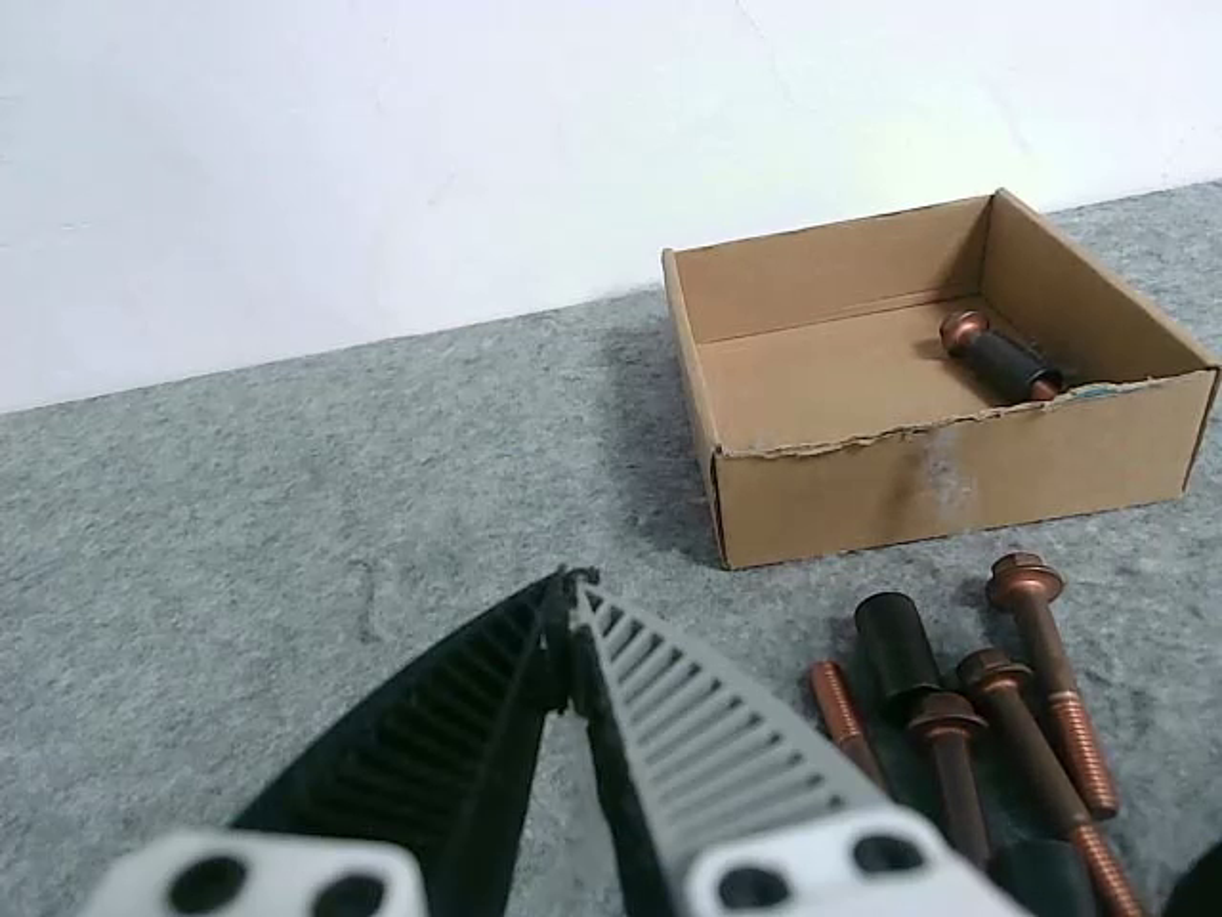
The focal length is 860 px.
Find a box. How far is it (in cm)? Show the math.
Location: (915, 447)
Edge pixels: (692, 417), (1178, 328)
Apparent size = √((1178 - 692)² + (417 - 328)²) = 494 px
Real size ≈ 15.3 cm
Distance from the camera = focal length · real size / apparent size = 860 · 15.3 / 494 = 26.6 cm
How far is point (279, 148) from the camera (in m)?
0.41
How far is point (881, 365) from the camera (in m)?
0.36
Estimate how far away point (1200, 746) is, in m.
0.21
